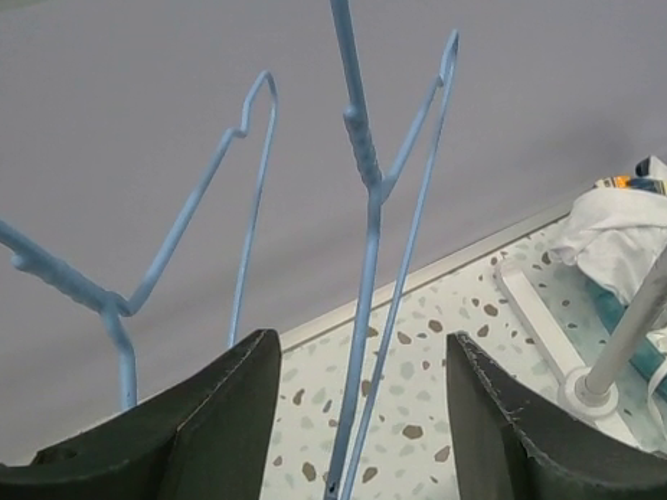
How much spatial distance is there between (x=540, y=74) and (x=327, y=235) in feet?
0.925

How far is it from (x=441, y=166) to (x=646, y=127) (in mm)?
361

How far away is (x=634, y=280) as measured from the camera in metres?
0.585

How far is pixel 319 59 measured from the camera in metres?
0.442

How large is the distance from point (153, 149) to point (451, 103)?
27.9cm

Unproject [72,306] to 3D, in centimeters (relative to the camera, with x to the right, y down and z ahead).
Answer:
(-22.8, 5.0, 51.9)

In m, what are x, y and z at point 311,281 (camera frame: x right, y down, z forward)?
(-0.023, 0.036, 0.651)

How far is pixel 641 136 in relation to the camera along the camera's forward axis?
75.8 cm

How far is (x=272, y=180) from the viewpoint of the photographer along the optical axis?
514 millimetres

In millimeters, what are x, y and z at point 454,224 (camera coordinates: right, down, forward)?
(154, -33, 703)

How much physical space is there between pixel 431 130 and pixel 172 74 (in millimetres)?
261

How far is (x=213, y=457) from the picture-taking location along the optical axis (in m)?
0.092

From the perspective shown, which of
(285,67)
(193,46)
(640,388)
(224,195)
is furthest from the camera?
(640,388)

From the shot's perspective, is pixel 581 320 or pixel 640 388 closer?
pixel 640 388

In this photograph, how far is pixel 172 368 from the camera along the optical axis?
649 mm

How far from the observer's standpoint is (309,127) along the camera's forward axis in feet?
1.598

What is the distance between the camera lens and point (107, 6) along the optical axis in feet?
1.156

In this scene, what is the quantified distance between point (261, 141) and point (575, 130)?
416mm

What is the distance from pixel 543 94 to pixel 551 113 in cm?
3.8

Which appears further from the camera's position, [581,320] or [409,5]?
[581,320]

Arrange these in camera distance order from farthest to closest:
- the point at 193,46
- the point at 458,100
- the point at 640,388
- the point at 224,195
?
the point at 640,388
the point at 458,100
the point at 224,195
the point at 193,46

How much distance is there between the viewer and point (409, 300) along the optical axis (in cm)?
68.5
